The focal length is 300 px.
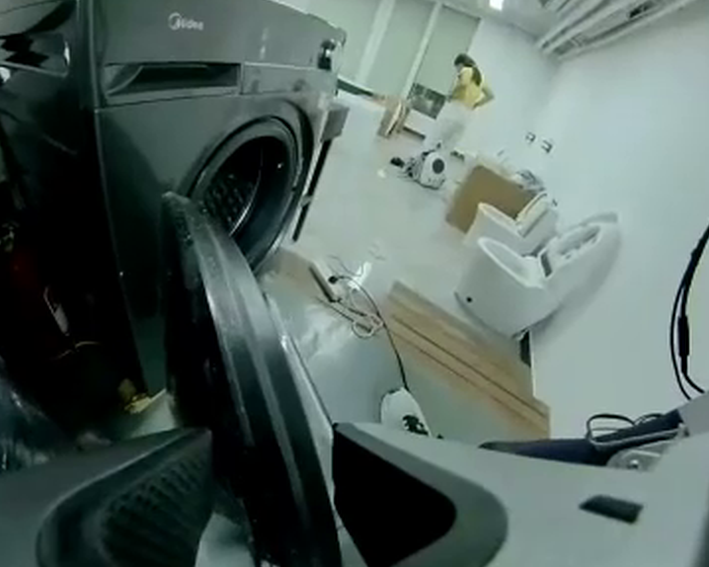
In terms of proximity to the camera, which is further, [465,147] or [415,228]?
[465,147]

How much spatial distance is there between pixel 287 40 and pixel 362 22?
605.1cm

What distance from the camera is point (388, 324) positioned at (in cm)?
138.6

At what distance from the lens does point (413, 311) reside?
1672 millimetres

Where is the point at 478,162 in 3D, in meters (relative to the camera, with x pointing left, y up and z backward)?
(-1.202, 1.104, -2.738)

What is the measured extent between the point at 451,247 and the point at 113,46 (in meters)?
2.659

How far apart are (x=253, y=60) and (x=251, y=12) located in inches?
2.54

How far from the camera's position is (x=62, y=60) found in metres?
0.151

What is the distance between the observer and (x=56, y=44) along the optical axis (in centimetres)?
14.1

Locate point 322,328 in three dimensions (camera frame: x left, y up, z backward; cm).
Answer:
(10.9, -16.3, -105.9)

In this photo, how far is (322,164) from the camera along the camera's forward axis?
151.2 centimetres

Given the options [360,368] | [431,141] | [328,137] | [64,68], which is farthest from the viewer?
[431,141]

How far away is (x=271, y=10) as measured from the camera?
1.005 feet

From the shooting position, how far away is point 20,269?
1.102ft

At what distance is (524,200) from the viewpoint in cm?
265.7

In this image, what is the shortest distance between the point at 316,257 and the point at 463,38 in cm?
557.2

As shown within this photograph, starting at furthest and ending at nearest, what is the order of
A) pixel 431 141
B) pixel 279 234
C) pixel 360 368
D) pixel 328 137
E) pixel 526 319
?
pixel 431 141 > pixel 526 319 > pixel 328 137 > pixel 360 368 > pixel 279 234

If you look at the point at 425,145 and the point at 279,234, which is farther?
the point at 425,145

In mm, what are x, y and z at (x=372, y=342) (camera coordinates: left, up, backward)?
(-70, -220, -1123)

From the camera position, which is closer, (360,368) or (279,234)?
(279,234)

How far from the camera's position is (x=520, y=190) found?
265.2 cm

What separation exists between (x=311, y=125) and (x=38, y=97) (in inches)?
19.98

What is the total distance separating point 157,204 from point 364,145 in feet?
12.042
